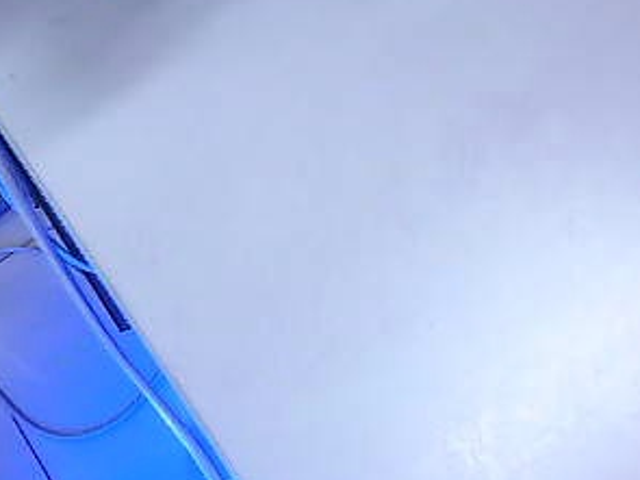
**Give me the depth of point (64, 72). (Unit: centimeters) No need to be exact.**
The range from the camera to point (64, 72) is 36 centimeters.

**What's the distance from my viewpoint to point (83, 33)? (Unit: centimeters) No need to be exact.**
From where the picture was taken, point (83, 33) is about 37 centimeters away.

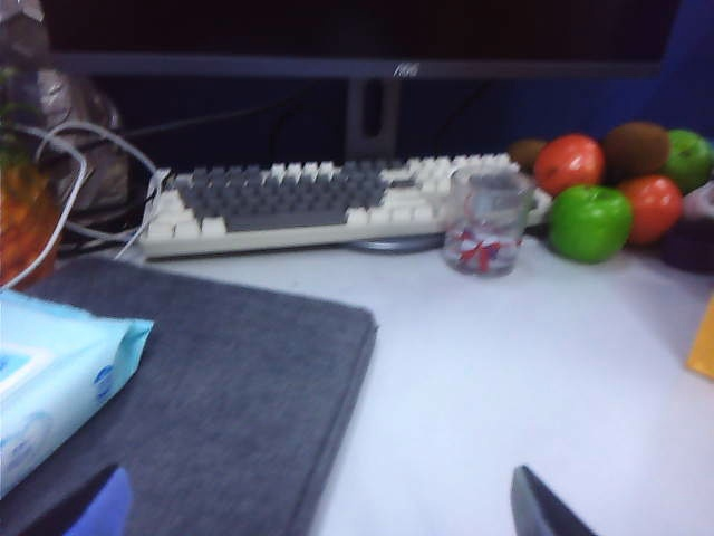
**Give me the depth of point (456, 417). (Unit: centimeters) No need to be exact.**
The range from the camera to point (456, 417) is 33 centimeters.

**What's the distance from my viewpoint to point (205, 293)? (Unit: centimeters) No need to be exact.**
From where the picture was taken, point (205, 293) is about 40 centimeters away.

